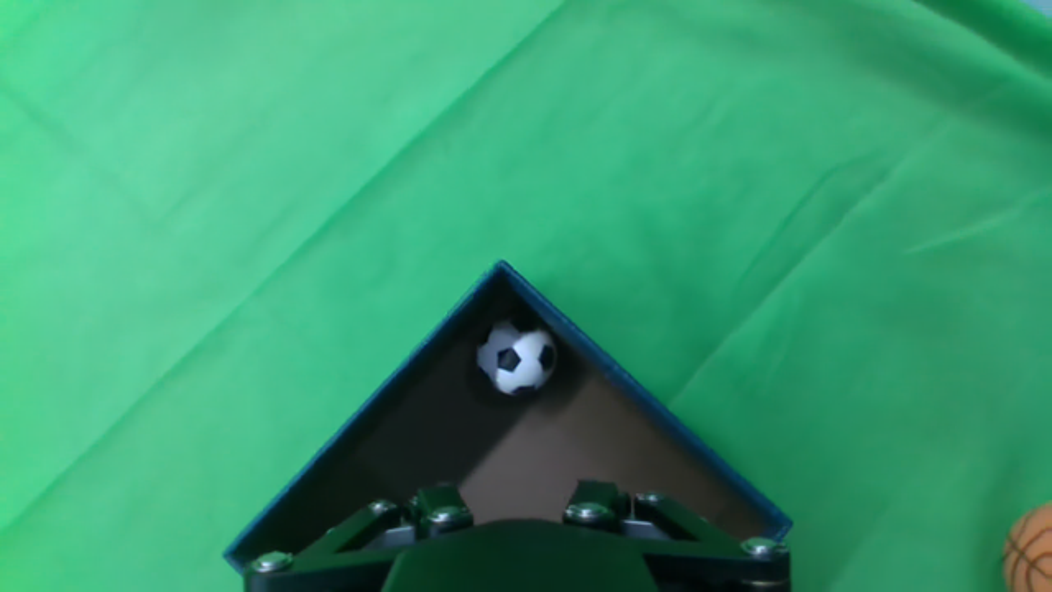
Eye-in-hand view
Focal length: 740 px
(1) Pushing the orange ball at (x=1028, y=545) in a straight line until it touches the tiny black-and-white soccer ball at (x=516, y=352): which way does the orange ball at (x=1028, y=545) travel in the camera's view, left or right?
Solution: left
(2) From the camera's perspective, is 'to the right of the orange ball at (x=1028, y=545)' a wrong description of where the tiny black-and-white soccer ball at (x=516, y=352) is?
Solution: yes
